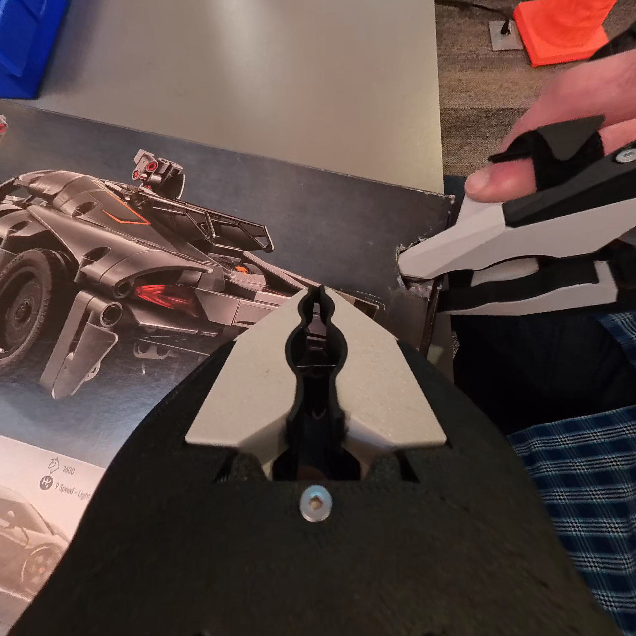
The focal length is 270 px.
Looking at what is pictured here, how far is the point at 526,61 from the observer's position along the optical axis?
1.085 m

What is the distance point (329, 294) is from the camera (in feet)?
0.402

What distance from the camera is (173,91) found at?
0.259 m

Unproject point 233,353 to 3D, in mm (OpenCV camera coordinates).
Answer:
(-28, 12, 90)

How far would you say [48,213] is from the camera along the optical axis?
16.1 centimetres

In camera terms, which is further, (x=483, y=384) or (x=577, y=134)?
(x=483, y=384)

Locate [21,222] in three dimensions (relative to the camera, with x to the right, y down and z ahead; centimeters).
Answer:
(-17.9, -5.8, 16.1)

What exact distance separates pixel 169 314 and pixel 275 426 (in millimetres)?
113

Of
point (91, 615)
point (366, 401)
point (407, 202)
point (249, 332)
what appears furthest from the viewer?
point (407, 202)

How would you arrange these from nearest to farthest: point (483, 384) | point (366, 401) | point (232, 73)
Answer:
point (366, 401), point (232, 73), point (483, 384)

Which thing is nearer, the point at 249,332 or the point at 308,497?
the point at 308,497

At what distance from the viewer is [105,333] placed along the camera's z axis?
0.148 metres

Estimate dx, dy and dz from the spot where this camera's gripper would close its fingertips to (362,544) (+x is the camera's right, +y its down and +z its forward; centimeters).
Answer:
(0.7, 5.3, -10.8)

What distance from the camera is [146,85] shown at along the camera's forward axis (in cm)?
26.1

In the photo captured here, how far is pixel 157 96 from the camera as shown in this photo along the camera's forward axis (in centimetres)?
25.8

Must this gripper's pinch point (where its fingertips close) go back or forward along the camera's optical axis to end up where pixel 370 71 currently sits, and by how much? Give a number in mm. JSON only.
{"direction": "forward", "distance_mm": 103}

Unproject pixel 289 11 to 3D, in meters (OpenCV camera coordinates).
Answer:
(-0.029, -0.312, 0.271)

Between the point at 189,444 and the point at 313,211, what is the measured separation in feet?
0.445

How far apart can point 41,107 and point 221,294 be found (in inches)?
12.15

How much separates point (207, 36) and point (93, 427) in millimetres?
366

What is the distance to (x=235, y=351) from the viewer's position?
90mm

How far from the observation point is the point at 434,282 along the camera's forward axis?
14.9 centimetres

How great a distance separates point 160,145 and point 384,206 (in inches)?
5.68

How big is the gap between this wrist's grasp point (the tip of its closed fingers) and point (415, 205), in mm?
76

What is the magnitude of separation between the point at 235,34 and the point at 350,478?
15.81 inches

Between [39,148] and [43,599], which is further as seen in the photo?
[39,148]

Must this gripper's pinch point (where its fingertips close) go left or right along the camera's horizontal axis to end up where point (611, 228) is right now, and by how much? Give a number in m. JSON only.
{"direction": "right", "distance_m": 0.114}
